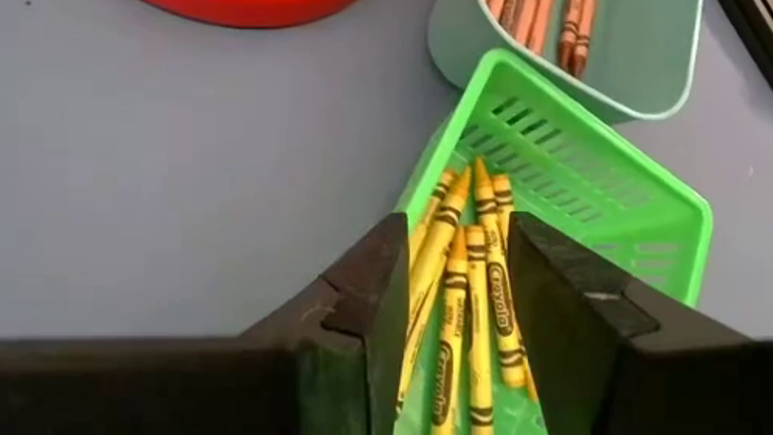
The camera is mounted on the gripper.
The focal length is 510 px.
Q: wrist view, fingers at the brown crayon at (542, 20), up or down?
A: Up.
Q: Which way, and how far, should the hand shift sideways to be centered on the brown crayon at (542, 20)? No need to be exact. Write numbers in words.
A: Right by five centimetres.
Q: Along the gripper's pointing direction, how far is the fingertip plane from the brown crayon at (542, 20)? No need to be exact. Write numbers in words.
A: Sixteen centimetres.
